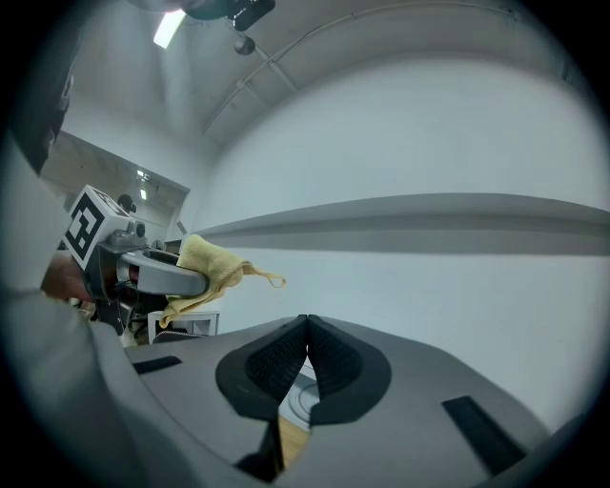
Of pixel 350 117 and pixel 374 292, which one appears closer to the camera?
pixel 374 292

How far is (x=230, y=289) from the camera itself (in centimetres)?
105.8

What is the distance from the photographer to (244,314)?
35.27 inches

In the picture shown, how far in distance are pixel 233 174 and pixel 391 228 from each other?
1442 millimetres

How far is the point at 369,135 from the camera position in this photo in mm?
525

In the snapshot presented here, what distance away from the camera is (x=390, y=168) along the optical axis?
0.439 meters

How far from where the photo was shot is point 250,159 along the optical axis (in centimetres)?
113.2

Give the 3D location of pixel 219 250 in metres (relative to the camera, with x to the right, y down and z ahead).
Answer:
(-0.100, 0.008, 0.152)

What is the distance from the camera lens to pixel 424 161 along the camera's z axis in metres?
0.374

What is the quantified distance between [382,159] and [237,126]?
2.508 metres

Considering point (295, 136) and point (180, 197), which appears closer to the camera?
point (295, 136)

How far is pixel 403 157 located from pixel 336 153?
0.293 metres

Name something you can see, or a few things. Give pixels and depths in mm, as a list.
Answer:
- cloth (212, 264): 143 mm

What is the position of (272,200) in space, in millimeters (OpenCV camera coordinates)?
(-186, -231, 754)

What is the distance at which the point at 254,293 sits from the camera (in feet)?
2.899

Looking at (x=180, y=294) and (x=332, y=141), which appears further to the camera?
(x=332, y=141)

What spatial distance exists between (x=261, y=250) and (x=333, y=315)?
61.0 cm

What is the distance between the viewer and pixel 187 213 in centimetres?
170.6
